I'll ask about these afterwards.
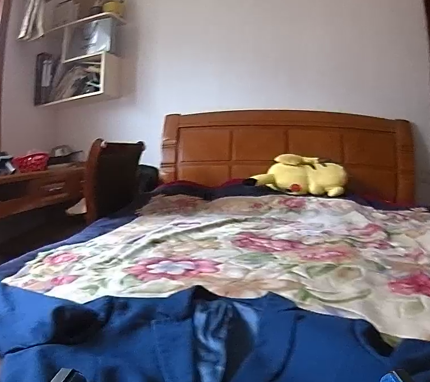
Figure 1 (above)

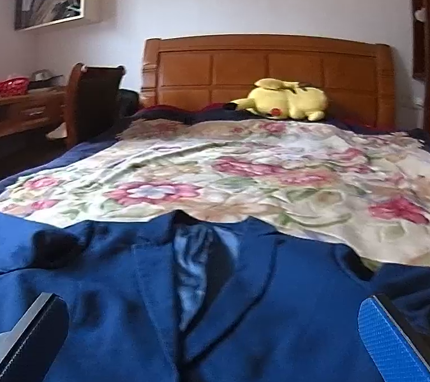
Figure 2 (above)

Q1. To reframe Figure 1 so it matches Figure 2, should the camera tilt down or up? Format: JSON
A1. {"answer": "down"}

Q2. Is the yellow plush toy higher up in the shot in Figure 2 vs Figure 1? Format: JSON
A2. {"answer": "yes"}

